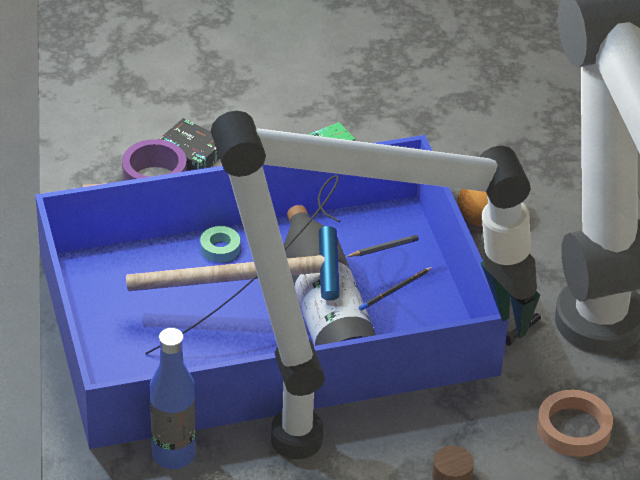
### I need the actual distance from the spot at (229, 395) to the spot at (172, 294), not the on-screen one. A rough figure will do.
1 foot.

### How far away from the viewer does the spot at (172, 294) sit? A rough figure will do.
11 feet.

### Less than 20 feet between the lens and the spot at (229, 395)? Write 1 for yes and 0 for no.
1

